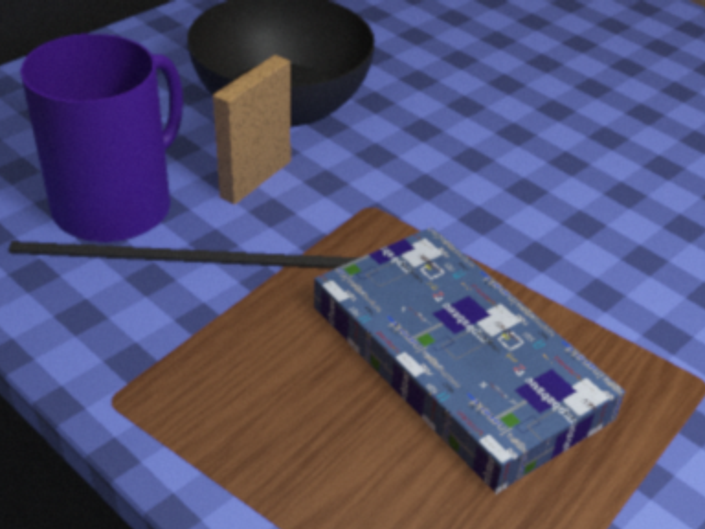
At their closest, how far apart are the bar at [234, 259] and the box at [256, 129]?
approx. 2.2 in
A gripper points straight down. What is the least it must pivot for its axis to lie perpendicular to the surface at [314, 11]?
approx. 79 degrees
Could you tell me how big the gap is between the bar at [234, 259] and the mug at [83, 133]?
approx. 0.3 in
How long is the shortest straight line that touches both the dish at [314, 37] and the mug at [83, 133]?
approx. 1.7 in
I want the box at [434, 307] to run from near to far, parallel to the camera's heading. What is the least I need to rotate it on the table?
approx. 38 degrees
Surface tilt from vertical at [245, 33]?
approx. 28 degrees
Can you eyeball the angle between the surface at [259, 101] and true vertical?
approx. 0 degrees
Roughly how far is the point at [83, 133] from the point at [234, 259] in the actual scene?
approx. 4.9 in
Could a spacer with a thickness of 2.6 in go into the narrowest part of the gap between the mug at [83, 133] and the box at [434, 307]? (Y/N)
Y
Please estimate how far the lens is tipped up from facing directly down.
approx. 49 degrees
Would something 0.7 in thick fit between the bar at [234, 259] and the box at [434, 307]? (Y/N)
N
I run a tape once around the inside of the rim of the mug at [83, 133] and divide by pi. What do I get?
approx. 3.2 in
